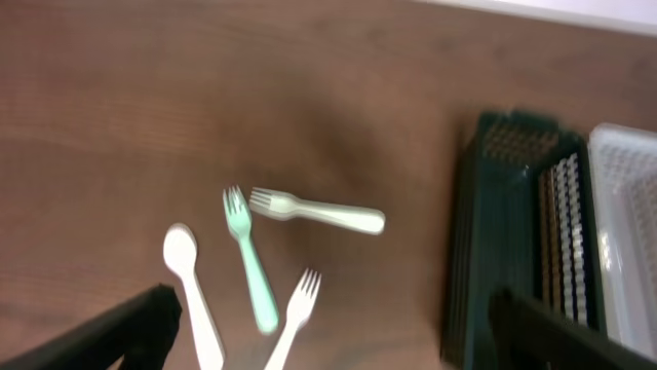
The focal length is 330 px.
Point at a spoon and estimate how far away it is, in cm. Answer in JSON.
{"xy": [179, 241], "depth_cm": 37.2}
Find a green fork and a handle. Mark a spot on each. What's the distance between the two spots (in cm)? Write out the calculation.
Green fork: at (238, 214), depth ≈ 38.8 cm
Handle: at (263, 302), depth ≈ 35.5 cm
Offset across the image ≈ 9.8 cm
Depth offset = 38.8 - 35.5 = 3.3 cm
Total distance = √(offset across the image² + depth offset²) = √(9.8² + 3.3²) = 10.3 cm
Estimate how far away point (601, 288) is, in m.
0.319
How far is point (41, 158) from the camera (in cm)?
39.3
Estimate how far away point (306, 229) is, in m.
0.392
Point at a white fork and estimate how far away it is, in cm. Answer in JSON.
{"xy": [304, 296], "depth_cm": 36.3}
